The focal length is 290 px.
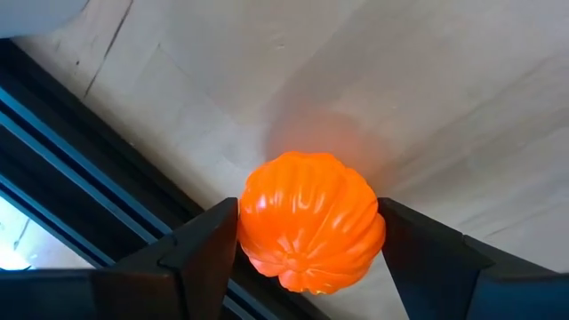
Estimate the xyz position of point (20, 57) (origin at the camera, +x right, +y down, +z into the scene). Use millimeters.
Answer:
(-109, -43, 117)

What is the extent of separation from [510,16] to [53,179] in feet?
0.659

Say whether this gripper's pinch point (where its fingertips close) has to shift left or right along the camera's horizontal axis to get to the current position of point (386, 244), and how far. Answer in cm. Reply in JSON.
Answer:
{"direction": "right", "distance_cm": 2.4}

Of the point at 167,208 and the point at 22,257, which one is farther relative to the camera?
the point at 22,257

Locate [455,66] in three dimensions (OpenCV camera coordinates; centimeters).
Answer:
(4.8, -2.7, 8.1)

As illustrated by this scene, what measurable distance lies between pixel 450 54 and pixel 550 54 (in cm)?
2.4

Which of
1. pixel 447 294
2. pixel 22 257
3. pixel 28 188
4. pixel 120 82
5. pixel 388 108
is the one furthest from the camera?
pixel 22 257

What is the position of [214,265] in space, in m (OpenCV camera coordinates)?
(-0.020, 0.029, 0.080)

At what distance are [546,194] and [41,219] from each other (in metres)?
0.220

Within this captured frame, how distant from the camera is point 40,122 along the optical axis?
113mm

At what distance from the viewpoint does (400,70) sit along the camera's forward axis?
8.5cm

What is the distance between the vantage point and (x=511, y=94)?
81 mm

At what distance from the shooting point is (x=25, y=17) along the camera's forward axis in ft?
0.310

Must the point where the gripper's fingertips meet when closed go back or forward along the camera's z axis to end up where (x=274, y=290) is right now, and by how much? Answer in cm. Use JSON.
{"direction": "forward", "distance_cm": 3.3}

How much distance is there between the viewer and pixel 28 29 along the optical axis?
0.103m

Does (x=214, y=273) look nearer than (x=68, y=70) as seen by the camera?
Yes

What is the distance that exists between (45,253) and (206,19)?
0.214 m

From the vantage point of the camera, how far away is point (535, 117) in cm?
8.2

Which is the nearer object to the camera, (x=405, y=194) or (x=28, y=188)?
(x=405, y=194)

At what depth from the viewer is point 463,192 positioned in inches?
3.87

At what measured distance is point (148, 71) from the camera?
0.107 m

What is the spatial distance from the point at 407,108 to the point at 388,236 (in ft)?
0.138

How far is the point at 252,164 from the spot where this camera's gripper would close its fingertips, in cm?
3.0

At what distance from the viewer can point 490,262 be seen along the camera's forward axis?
6.1 cm

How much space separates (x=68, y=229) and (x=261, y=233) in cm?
12.1

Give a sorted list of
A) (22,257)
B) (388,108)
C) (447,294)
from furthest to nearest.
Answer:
1. (22,257)
2. (388,108)
3. (447,294)

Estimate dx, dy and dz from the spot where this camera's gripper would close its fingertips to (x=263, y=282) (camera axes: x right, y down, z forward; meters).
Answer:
(-0.021, 0.039, 0.031)
